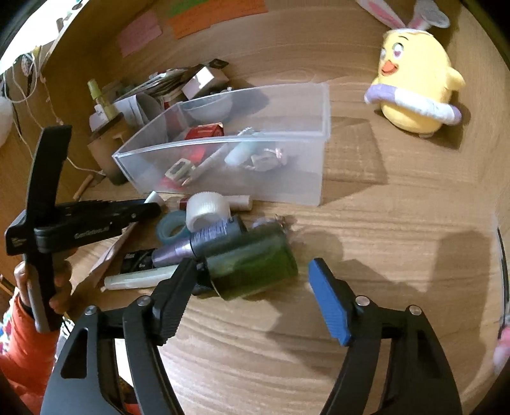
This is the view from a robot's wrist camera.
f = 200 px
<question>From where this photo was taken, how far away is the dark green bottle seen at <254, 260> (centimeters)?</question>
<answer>Around 11.4 cm.</answer>
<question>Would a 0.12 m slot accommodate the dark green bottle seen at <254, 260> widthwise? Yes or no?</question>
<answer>Yes</answer>
